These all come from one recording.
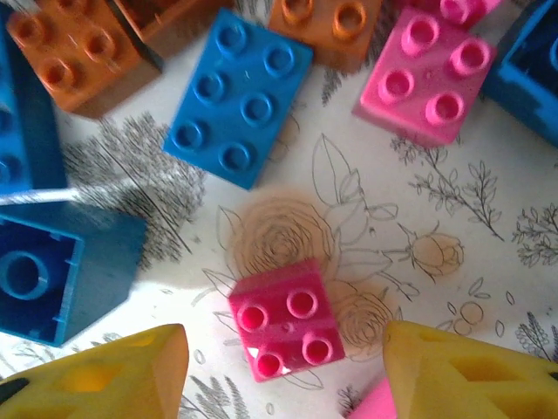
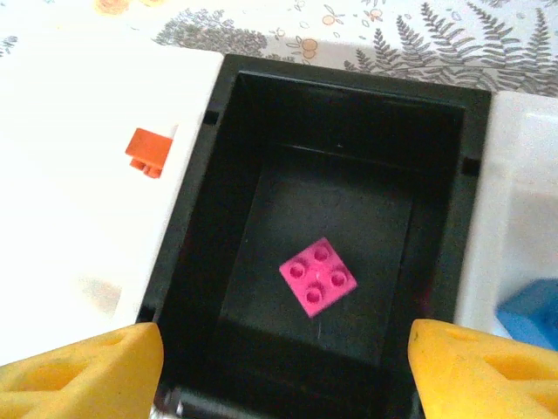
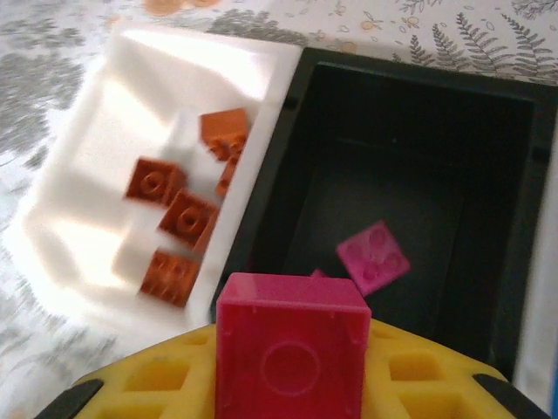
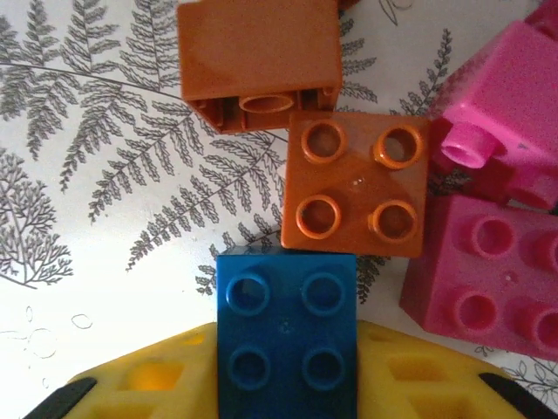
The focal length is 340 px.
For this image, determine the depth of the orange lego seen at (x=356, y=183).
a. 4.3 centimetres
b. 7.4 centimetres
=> b
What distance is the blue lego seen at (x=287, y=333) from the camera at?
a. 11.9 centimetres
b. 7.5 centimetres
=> b
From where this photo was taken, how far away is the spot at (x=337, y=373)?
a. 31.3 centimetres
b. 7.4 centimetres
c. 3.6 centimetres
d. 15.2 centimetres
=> b
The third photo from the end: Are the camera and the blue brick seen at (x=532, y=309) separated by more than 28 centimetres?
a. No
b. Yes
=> a
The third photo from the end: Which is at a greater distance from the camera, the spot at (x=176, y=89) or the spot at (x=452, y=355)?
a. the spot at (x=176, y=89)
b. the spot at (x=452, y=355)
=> a
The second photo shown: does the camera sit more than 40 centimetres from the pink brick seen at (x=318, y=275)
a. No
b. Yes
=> a
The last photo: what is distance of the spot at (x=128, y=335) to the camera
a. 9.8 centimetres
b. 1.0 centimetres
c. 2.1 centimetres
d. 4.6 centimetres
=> a
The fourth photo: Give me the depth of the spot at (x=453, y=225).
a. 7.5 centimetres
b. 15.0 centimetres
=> a
